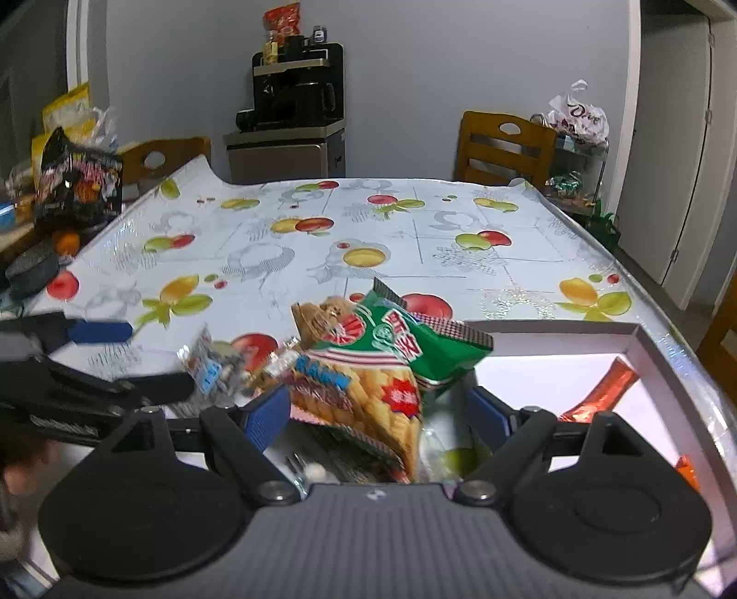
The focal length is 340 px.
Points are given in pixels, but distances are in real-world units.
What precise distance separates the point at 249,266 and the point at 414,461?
346 mm

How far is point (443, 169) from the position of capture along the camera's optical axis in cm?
144.0

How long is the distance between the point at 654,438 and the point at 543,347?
137 millimetres

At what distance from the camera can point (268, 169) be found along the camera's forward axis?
1.132 metres

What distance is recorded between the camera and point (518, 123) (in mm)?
1137

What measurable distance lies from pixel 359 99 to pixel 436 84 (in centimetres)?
34.1

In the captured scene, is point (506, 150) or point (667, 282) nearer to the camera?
point (506, 150)

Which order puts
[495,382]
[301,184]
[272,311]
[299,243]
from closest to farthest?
[495,382] → [272,311] → [299,243] → [301,184]

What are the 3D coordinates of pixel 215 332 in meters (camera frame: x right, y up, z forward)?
(-0.162, -0.024, 0.322)

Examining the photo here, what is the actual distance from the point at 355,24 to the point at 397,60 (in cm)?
25.3

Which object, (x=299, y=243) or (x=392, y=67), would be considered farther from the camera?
(x=392, y=67)

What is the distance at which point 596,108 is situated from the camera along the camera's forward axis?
99.9 cm

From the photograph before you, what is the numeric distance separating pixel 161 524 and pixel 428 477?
7.03 inches

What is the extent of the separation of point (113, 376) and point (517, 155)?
4.669ft

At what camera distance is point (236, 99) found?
1.307m

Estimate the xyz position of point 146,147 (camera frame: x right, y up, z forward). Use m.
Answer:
(-0.642, 0.452, 0.723)

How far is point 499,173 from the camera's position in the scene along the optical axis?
1338 mm

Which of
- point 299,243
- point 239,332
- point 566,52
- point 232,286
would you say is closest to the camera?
point 239,332

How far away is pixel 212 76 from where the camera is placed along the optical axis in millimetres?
1235

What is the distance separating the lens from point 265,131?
43.09 inches

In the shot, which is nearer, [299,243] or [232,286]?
[232,286]

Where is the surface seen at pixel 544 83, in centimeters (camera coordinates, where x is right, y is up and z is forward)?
(73.0, 97.2, 111.2)

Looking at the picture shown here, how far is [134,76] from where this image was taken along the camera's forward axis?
46.78 inches
